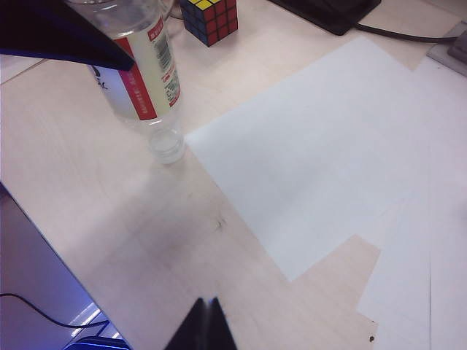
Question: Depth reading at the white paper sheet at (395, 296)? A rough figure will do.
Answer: From the lens, the white paper sheet at (395, 296) is about 307 millimeters away.

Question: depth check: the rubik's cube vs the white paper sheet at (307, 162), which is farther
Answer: Of the two, the rubik's cube and the white paper sheet at (307, 162), the farther is the rubik's cube.

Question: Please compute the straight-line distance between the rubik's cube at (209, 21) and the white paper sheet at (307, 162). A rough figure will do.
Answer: Straight-line distance, the rubik's cube at (209, 21) to the white paper sheet at (307, 162): 238 millimeters.

